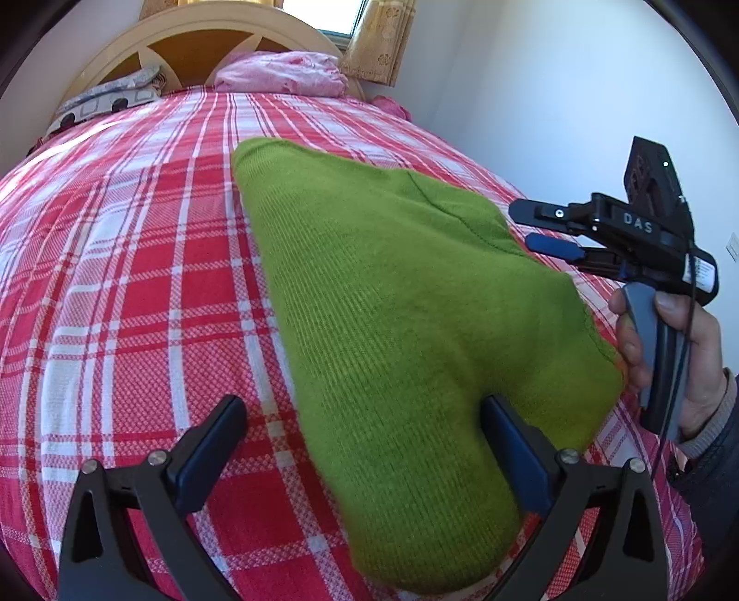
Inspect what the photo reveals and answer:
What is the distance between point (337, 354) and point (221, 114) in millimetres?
666

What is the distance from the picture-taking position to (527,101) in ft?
3.395

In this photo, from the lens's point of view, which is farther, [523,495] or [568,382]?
[568,382]

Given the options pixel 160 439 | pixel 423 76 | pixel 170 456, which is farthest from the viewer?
pixel 423 76

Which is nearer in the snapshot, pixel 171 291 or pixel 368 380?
pixel 368 380

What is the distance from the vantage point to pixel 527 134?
1.130 metres

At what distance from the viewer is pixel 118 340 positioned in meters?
0.106

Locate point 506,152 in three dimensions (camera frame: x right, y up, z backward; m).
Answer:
(0.861, 0.961, -1.296)

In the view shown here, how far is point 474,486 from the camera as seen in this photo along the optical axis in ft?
0.238

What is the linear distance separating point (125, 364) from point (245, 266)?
93mm

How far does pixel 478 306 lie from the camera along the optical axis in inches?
5.23

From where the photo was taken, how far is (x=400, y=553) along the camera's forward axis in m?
0.063

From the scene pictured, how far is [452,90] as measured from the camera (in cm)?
146.5

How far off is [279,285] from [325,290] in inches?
0.90

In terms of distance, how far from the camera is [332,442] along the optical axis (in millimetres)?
82

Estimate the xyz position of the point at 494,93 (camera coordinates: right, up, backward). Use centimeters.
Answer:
(83.3, 138.1, -119.5)

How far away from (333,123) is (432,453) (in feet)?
2.064
